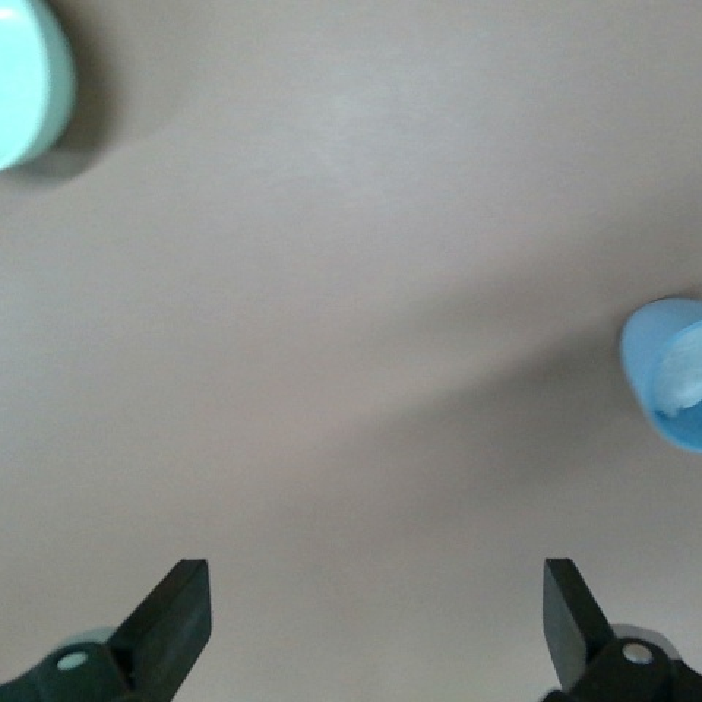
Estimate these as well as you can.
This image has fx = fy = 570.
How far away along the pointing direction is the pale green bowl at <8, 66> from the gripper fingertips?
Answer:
22.8 cm
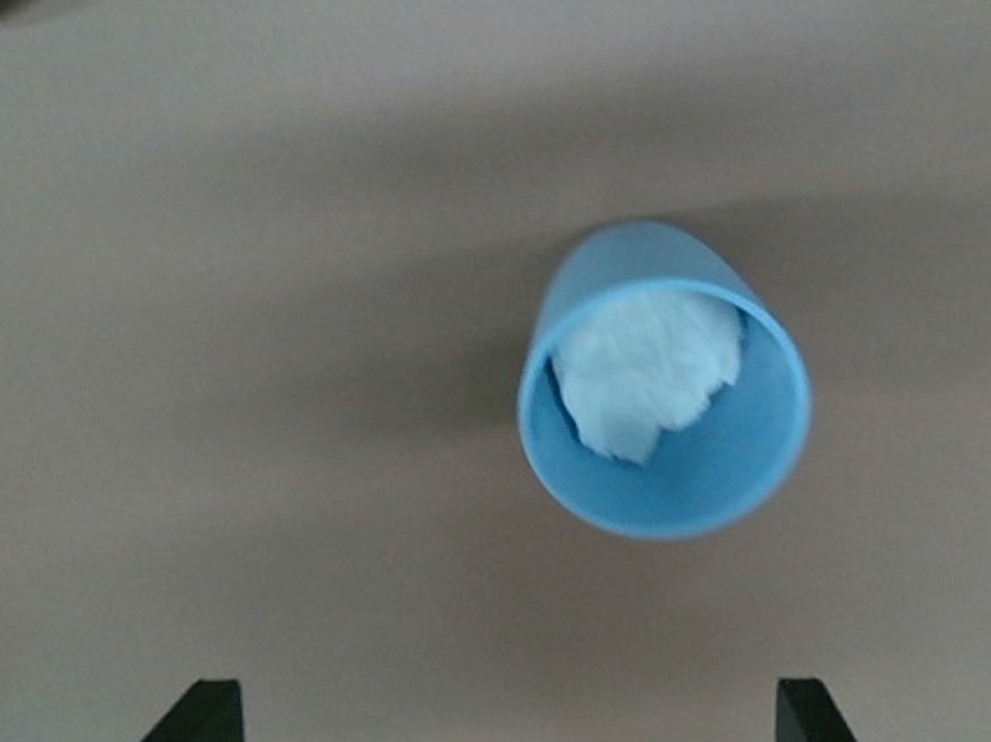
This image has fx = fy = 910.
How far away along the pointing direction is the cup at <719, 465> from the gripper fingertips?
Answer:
12.2 cm
